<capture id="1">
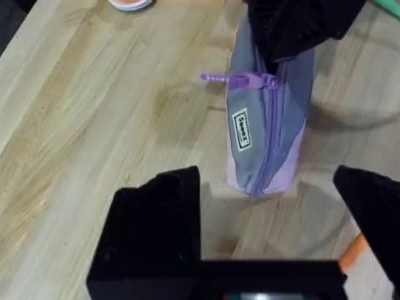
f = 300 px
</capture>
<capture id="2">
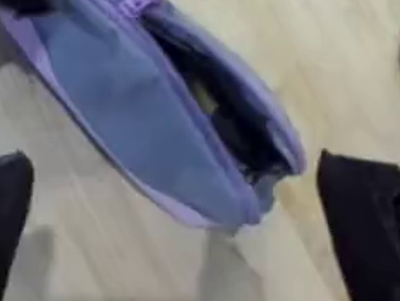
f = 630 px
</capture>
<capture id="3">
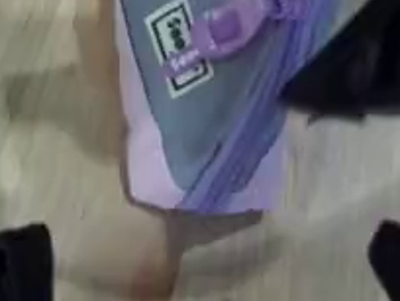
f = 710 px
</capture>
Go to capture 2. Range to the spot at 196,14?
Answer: 443 millimetres
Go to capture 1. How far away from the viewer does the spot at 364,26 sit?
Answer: 372 millimetres
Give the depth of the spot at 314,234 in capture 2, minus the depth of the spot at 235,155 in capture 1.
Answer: 136 millimetres
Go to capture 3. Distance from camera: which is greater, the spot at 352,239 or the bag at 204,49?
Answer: the spot at 352,239
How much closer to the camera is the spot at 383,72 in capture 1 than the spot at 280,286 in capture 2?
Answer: 74 millimetres
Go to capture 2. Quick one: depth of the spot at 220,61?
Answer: 343 millimetres
